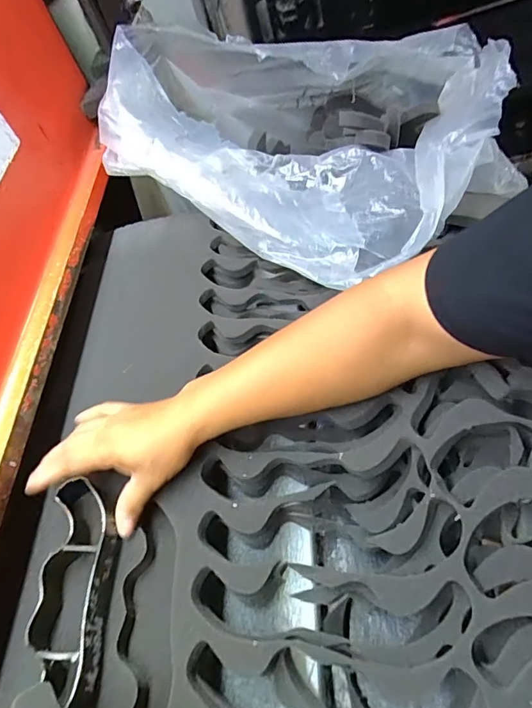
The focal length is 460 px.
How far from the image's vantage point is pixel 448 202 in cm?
48.7

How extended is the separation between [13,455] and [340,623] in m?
0.326

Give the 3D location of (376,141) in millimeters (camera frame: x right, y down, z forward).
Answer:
(128, -246, 536)

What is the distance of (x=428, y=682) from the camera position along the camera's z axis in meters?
0.304

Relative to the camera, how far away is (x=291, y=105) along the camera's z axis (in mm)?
837

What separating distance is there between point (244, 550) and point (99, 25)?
0.745 meters

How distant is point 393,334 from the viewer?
1.192ft

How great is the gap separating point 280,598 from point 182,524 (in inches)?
4.30

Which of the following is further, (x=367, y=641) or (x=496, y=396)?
(x=367, y=641)

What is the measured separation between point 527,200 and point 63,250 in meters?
0.498

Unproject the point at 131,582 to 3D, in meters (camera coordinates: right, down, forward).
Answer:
(-0.118, 0.201, 0.405)

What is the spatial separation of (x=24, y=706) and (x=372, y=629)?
0.894ft

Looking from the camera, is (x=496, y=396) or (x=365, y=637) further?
(x=365, y=637)

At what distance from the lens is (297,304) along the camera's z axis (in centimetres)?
55.9

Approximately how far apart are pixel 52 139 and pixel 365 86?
21.98 inches

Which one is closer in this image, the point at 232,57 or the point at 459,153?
the point at 459,153

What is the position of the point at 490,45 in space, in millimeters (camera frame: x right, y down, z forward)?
(288, -397, 598)

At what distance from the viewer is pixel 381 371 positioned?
0.385 m

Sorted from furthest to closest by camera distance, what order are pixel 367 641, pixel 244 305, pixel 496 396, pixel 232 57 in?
pixel 232 57, pixel 244 305, pixel 367 641, pixel 496 396

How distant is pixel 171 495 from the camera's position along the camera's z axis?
1.399 feet

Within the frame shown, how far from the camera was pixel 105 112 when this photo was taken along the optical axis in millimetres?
595

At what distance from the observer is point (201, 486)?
16.71 inches

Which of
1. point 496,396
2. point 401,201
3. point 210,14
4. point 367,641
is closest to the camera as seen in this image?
point 496,396
